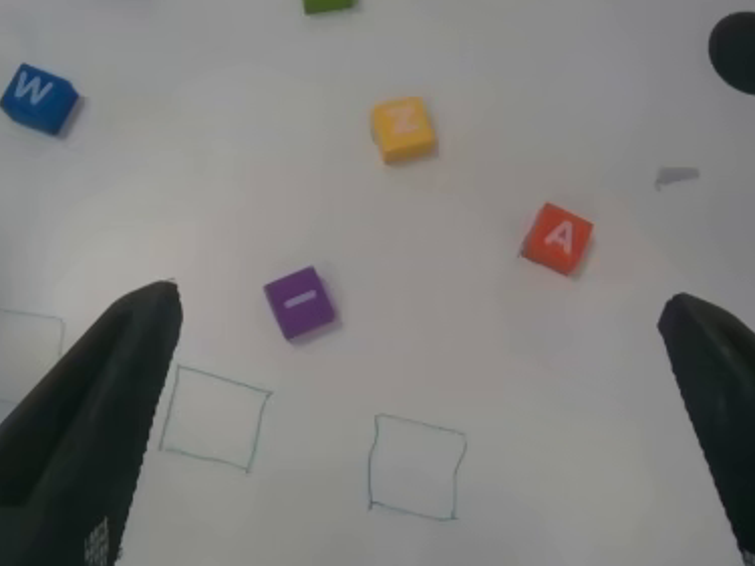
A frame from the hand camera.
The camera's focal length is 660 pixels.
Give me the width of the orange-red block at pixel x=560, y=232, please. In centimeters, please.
About 3.0 cm across.
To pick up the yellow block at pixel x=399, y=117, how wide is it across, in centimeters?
That'd be about 3.1 cm.
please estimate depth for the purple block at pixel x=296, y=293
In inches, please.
Looks like 13.8 in.
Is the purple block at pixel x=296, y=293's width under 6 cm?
Yep
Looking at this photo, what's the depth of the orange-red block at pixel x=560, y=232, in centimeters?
36.6 cm, roughly.
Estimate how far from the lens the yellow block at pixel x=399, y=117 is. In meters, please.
0.373 m.
